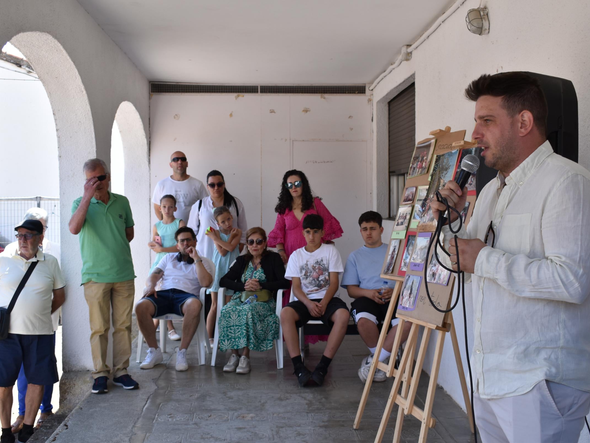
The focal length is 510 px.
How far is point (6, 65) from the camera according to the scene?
8153 mm

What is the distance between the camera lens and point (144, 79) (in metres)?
6.28

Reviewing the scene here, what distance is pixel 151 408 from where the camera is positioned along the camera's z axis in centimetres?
342

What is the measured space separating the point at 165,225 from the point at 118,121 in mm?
1898

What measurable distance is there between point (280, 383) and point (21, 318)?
1.90m

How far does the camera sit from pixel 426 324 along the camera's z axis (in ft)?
7.93

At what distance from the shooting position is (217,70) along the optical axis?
5982 millimetres

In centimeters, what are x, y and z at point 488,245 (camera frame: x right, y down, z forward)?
(59, 7, 157)

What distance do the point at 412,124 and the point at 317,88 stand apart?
1907mm

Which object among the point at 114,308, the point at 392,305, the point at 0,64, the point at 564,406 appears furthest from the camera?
the point at 0,64

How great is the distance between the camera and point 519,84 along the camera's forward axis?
60.3 inches

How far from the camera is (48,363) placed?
11.3 feet

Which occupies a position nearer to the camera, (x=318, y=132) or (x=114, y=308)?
(x=114, y=308)

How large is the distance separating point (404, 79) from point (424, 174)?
2.55m

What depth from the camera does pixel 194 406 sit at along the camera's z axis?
346 cm

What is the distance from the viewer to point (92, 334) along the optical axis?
12.0 ft

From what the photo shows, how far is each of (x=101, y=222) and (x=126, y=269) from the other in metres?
0.40

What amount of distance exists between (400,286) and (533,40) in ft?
4.91

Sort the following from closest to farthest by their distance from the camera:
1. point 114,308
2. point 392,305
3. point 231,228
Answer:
point 392,305 < point 114,308 < point 231,228

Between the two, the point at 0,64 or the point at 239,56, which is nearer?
the point at 239,56

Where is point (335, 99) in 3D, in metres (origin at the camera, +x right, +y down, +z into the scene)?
(0.52, -1.59, 6.71)

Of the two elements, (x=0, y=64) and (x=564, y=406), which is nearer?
(x=564, y=406)

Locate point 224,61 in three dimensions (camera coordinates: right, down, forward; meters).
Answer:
(-0.77, -1.75, 5.58)
